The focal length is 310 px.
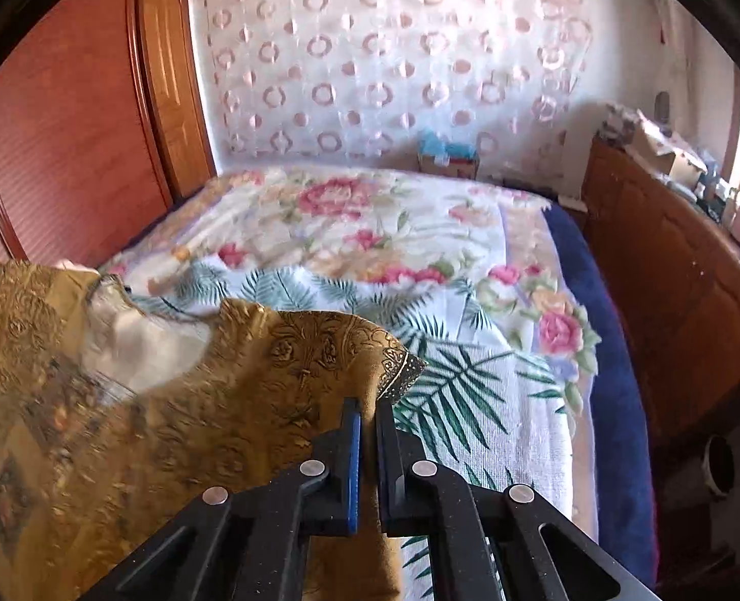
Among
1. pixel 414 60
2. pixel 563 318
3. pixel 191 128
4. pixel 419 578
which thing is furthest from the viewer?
pixel 191 128

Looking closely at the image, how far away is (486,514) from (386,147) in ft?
5.798

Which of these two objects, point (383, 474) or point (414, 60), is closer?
point (383, 474)

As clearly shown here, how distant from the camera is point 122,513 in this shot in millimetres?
104

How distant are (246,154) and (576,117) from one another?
190.3cm

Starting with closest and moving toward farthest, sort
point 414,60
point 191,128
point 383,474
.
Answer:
point 383,474
point 414,60
point 191,128

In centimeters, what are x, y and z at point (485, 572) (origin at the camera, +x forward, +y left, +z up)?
(3.8, -2.1, -4.7)

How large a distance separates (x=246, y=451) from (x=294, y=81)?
1834 millimetres

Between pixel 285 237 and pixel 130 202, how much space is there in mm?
639

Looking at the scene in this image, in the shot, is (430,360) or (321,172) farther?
(321,172)

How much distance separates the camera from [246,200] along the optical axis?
3.085 ft

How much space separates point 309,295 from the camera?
56.2 cm

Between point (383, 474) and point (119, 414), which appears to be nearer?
point (383, 474)

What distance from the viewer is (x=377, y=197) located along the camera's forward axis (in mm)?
917

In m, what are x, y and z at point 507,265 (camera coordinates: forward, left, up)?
(0.675, -0.310, 0.084)

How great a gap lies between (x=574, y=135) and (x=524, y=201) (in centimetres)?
83.7

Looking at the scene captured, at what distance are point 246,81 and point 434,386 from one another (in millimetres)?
1973

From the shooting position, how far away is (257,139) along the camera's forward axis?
5.522 feet

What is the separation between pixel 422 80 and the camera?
1314 millimetres

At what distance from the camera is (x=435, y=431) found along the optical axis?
0.509ft

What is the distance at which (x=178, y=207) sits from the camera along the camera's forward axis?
0.939 m

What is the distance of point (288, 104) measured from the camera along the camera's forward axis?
151.3cm

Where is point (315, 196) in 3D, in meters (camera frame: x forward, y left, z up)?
(0.937, 0.163, 0.318)
